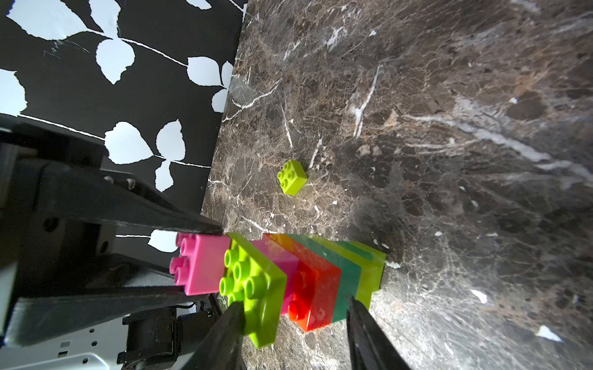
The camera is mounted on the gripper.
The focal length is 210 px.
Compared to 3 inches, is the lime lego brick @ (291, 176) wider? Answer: no
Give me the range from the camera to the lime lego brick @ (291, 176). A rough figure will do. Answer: roughly 10 inches
